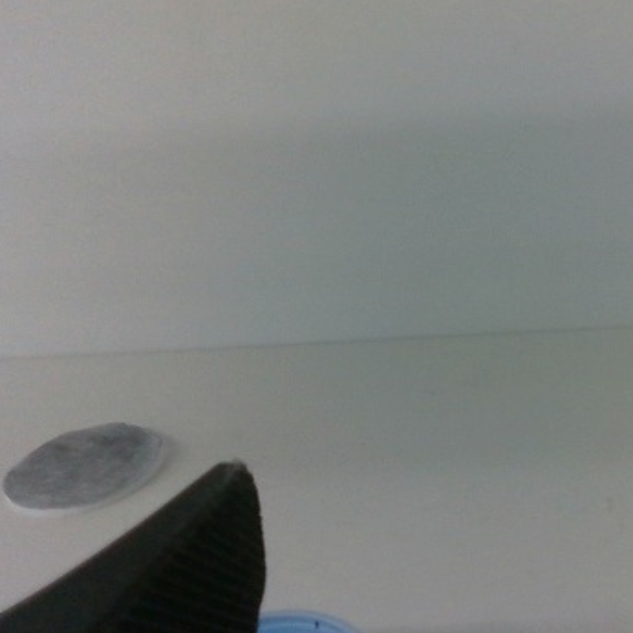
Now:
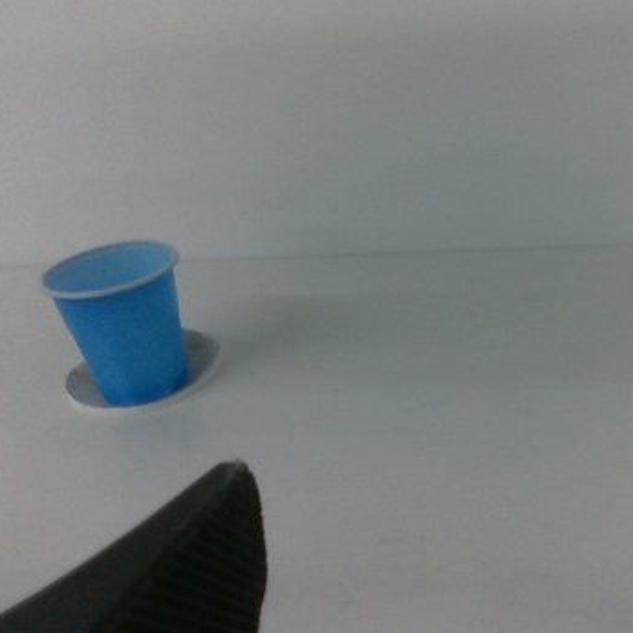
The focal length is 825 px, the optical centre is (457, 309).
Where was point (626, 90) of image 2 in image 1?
[563, 185]
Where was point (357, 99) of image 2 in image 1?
[304, 194]
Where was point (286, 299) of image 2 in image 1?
[232, 390]
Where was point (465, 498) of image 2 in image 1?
[410, 594]
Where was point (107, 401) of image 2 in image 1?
[44, 502]
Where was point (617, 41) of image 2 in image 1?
[552, 139]
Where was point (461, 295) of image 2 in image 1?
[408, 383]
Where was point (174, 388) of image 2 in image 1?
[114, 487]
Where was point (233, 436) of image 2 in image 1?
hidden
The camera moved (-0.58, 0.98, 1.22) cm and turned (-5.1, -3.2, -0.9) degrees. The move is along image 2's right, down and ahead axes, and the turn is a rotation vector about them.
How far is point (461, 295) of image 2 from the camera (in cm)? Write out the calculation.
In image 1: (408, 383)
Lens distortion: small
Without the rotation = (408, 383) rotated by (5.1, 3.2, 0.9) degrees = (454, 309)
Shift in y = 309 - 295 = 14 px
Pixels from centre = 309 - 309 = 0 px
Depth = (focal length * move down - pixels from centre * move ahead) / shift = (825 * 0.98 - 0 * 1.22) / 14 = (808.5 - 0) / 14 = 808.5 / 14 = 57.8 cm
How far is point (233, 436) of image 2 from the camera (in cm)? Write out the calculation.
In image 1: hidden, so can't triangulate
Depth by eye ≈ 45.1 cm
